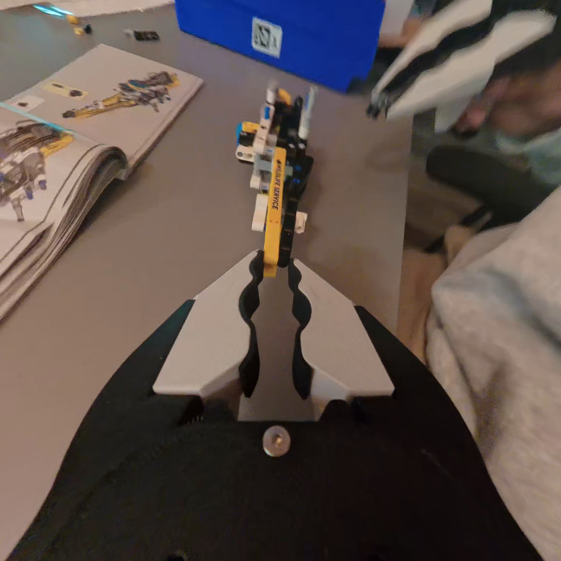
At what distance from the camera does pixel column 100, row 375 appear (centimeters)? around 13.7 centimeters
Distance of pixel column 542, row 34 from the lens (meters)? around 0.148 meters
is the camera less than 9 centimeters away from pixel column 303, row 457 yes
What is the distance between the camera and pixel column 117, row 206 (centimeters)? around 19.1 centimeters
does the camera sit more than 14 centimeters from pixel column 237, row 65 yes
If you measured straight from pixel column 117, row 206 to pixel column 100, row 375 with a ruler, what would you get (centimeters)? around 13.0 centimeters
